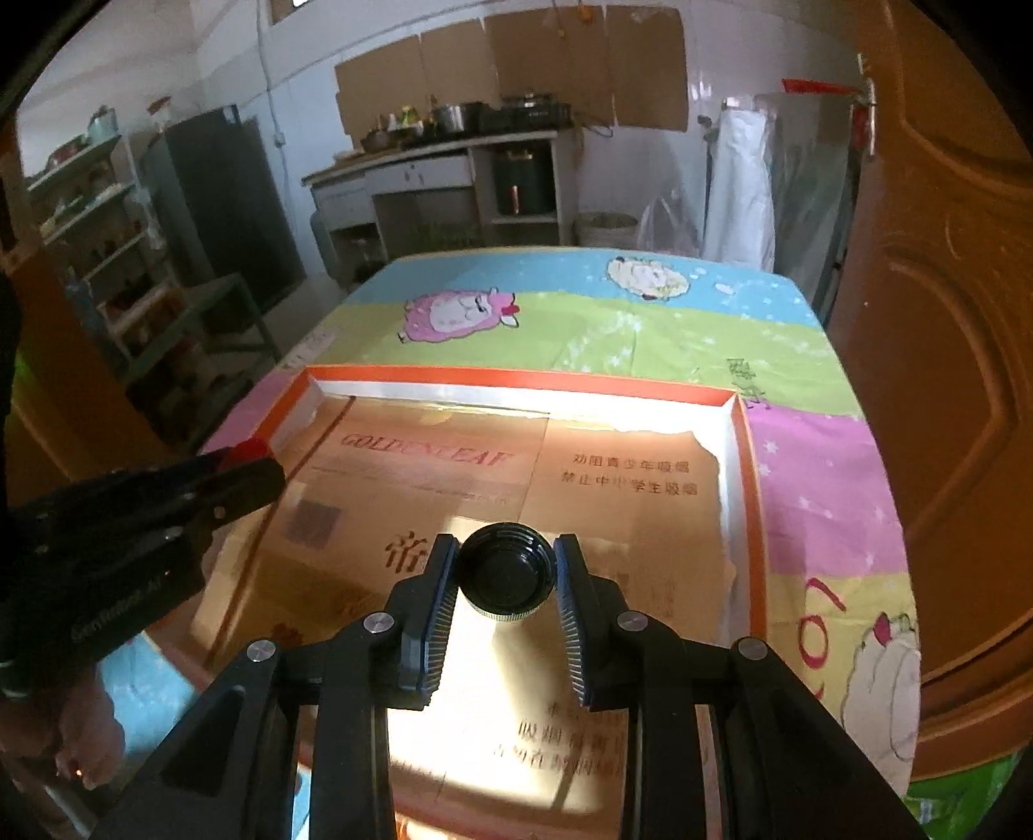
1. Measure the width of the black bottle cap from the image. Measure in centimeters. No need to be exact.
3cm
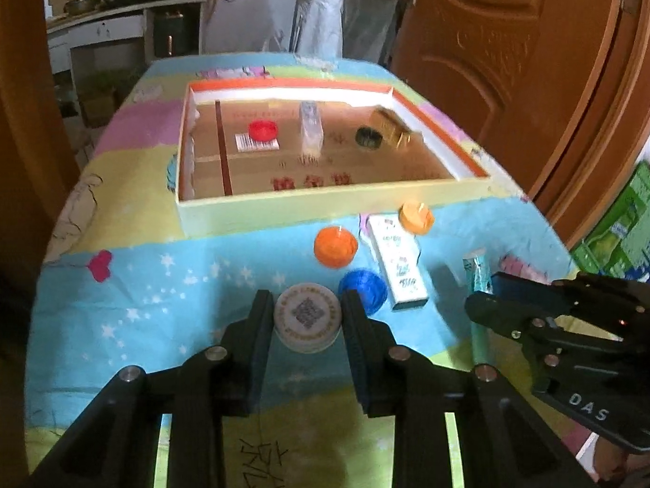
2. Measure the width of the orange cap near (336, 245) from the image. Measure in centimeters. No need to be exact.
3cm
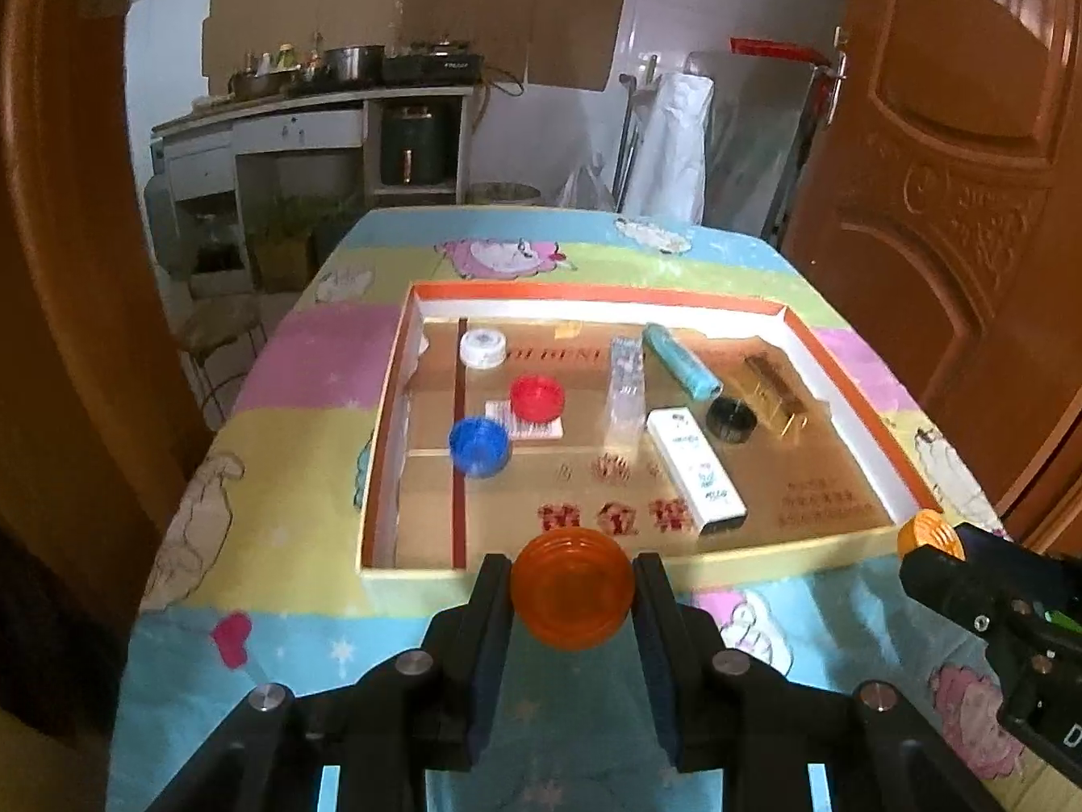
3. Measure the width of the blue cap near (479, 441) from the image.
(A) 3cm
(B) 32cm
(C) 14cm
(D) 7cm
A
